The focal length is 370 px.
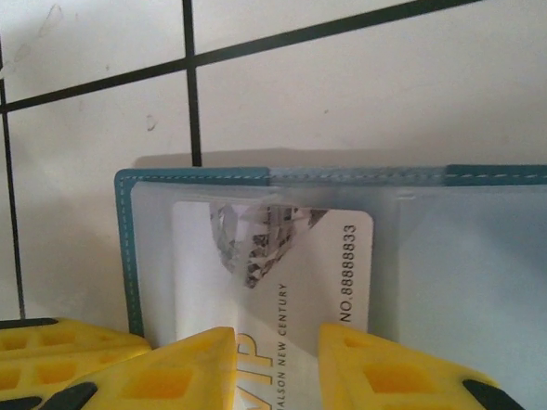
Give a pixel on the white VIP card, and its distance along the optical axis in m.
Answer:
(328, 253), 0.094 m

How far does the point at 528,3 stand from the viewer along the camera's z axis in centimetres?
8.4

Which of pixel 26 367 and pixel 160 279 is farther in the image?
pixel 160 279

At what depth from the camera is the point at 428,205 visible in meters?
0.092

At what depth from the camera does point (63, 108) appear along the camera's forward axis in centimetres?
14.4

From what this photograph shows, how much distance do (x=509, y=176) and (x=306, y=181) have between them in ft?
0.162

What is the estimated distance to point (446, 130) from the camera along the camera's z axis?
0.091 meters

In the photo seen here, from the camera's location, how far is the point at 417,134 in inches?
3.71

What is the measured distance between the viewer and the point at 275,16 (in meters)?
0.107

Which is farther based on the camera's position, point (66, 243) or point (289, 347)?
point (66, 243)

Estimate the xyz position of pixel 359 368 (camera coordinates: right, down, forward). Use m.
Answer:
(0.016, 0.030, 0.068)

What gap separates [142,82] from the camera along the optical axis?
0.128 meters

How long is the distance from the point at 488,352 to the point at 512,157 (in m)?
0.046

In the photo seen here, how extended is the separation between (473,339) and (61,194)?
5.95 inches

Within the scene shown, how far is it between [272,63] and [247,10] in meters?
0.019

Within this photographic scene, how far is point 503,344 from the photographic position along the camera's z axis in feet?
0.272

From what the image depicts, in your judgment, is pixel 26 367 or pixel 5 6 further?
pixel 5 6

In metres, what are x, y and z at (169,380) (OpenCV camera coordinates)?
(-0.020, 0.035, 0.071)
